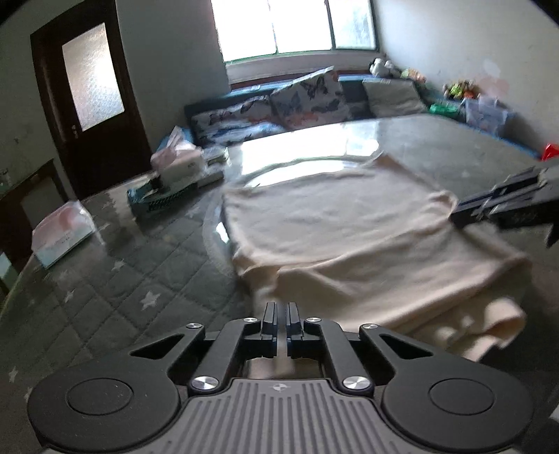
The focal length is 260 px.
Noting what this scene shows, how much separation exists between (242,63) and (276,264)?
2.745m

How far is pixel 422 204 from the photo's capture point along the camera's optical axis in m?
0.289

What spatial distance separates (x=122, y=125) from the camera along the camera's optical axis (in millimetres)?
1800

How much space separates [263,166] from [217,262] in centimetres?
25.7

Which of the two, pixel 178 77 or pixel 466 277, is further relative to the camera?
pixel 178 77

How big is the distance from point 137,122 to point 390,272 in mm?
2246

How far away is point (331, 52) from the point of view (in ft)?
7.741

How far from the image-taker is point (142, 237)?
0.330 m

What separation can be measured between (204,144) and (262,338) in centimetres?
178.6

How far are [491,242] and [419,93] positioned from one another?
107.08 inches

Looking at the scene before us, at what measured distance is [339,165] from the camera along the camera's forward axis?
0.420m

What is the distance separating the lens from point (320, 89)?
180.8cm

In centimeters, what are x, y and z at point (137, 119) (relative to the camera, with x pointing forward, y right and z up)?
(171.3, -117.7, 103.2)

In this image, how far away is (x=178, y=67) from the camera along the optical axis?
5.211ft

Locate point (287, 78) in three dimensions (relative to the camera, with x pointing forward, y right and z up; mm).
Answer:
(2108, 59, 1599)

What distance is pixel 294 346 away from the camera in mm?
99

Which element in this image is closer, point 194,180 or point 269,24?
point 194,180

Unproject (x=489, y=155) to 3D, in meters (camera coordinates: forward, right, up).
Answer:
(0.405, 0.452, 0.196)

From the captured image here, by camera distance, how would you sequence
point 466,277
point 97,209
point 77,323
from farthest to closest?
point 97,209 → point 77,323 → point 466,277

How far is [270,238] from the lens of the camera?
0.284 m

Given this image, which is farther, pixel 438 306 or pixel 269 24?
pixel 269 24

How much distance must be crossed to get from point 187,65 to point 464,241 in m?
2.205

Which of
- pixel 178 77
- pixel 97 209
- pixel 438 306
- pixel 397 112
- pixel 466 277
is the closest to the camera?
pixel 438 306
